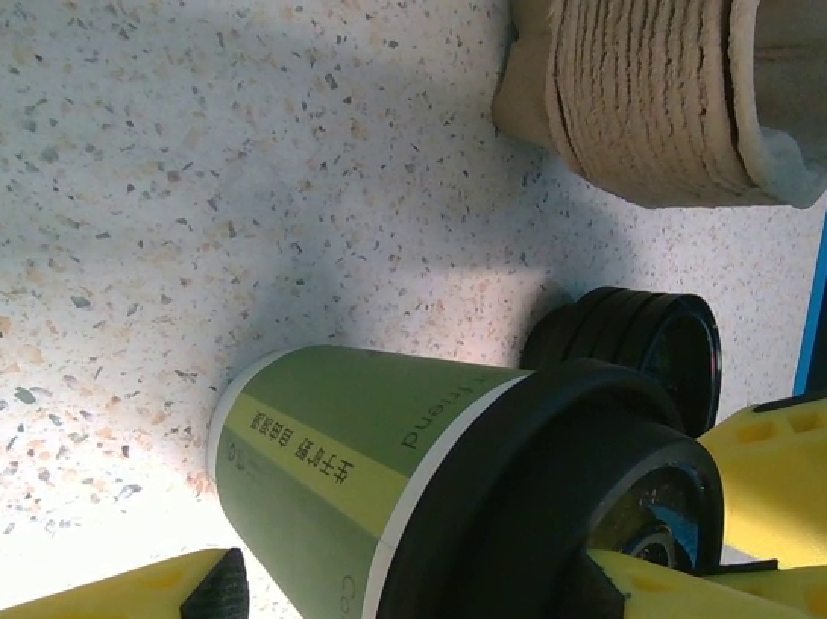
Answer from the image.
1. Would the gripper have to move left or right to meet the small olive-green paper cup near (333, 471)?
Left.
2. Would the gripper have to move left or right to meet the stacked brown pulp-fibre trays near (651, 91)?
Right.
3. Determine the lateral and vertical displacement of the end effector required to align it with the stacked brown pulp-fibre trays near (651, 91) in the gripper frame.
Right: 6.7 centimetres / up: 6.6 centimetres.
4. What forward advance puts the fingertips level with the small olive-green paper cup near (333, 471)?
~2.7 centimetres.
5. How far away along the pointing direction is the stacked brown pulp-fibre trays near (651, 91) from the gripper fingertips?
~10.8 centimetres.
